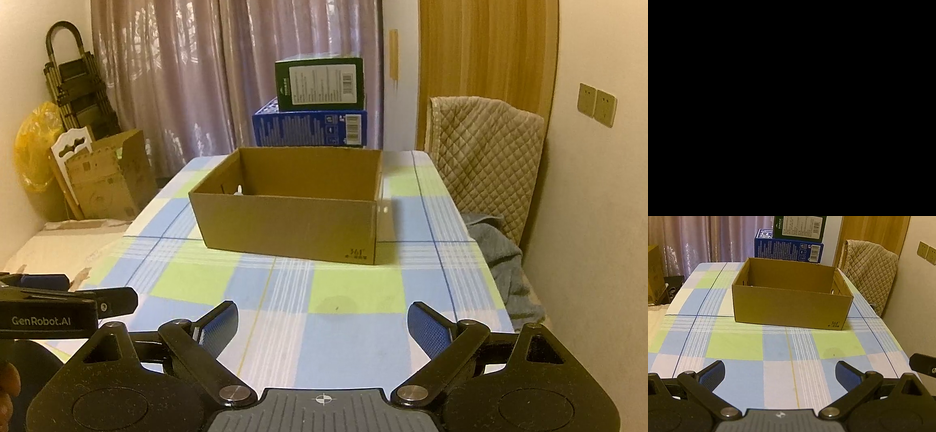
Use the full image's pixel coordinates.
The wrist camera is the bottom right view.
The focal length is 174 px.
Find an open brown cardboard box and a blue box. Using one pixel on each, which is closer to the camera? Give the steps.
Open brown cardboard box: at (791, 305), depth ≈ 47.2 cm
Blue box: at (789, 248), depth ≈ 65.8 cm
Comparison: 47.2 < 65.8
Closer to the camera: open brown cardboard box
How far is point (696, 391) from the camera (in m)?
0.07
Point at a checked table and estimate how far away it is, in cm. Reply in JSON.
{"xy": [738, 341], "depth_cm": 45.9}
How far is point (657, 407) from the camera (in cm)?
5.2
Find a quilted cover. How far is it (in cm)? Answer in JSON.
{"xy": [868, 270], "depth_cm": 91.0}
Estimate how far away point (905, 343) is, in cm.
91.8
